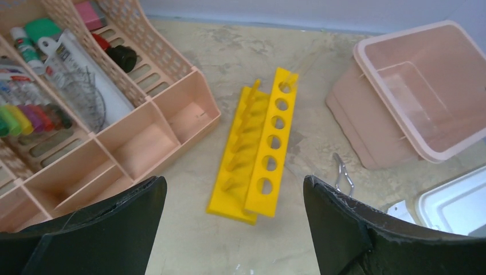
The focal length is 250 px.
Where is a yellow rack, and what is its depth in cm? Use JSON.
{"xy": [258, 154], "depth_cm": 32.4}
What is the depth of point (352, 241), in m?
0.082
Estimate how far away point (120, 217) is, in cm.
9.3
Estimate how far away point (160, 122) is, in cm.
34.7
